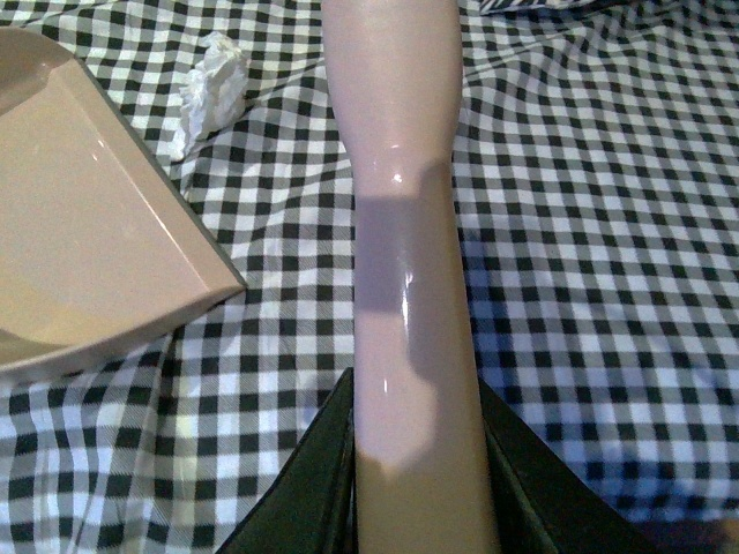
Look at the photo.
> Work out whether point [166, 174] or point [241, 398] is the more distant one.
point [166, 174]
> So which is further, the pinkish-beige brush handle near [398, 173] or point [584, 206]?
point [584, 206]
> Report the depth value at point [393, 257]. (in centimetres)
9
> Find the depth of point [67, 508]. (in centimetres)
21
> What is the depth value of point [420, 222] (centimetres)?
9
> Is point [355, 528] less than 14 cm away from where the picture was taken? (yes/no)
Yes.
